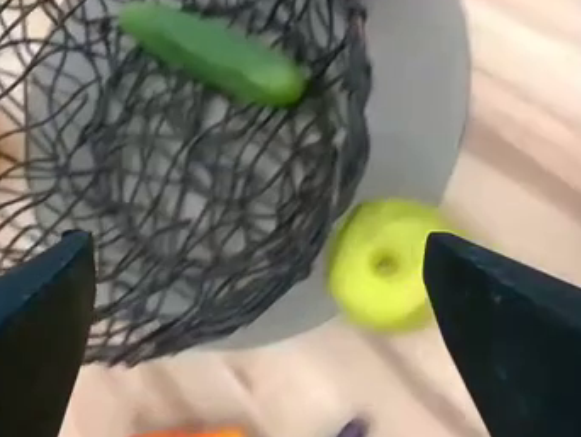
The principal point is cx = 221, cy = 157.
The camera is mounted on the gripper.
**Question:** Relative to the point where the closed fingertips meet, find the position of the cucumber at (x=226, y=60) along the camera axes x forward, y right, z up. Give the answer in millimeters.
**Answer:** 267, -4, 87

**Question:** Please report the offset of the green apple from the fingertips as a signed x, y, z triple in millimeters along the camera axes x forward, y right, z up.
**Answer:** 178, 73, -26

